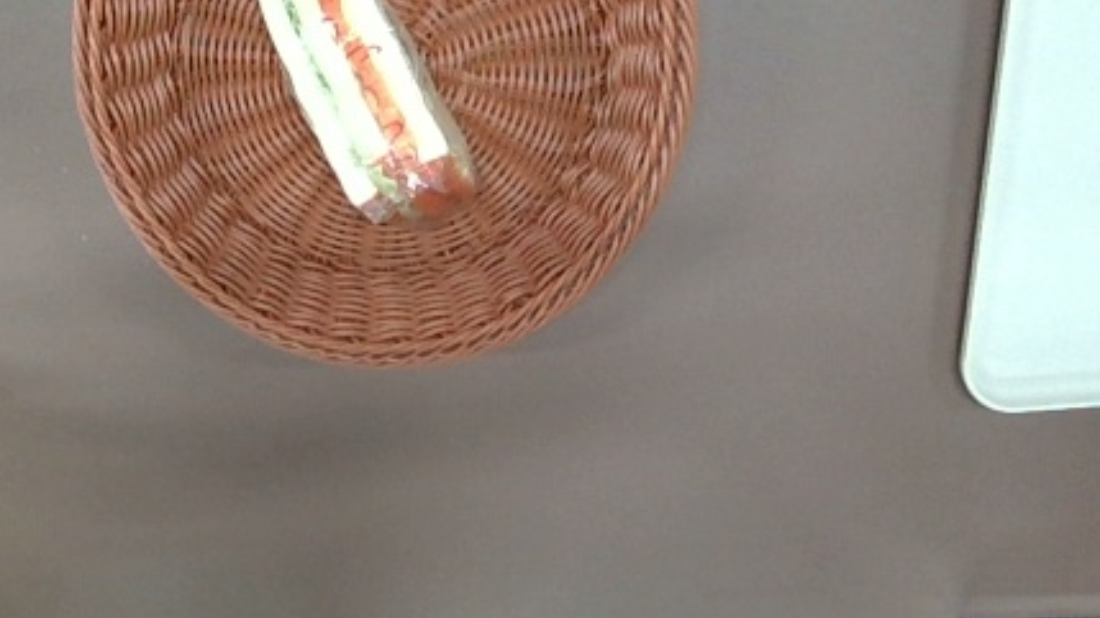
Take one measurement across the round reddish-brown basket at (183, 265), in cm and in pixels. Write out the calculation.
True size ≈ 29.0 cm
Edge pixels: (75, 70), (696, 70)
Apparent size = 696 - 75 = 621 px
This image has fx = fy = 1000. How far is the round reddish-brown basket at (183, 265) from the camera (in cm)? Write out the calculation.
Depth = focal length · true size / apparent size = 1000 · 29.0 / 621 = 46.7 cm
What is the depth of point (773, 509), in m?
0.61
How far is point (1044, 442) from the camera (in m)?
0.58
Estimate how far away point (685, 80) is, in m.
0.46
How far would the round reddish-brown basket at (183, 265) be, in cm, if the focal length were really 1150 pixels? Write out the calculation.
Depth = focal length · true size / apparent size = 1150 · 29.0 / 621 = 53.7 cm
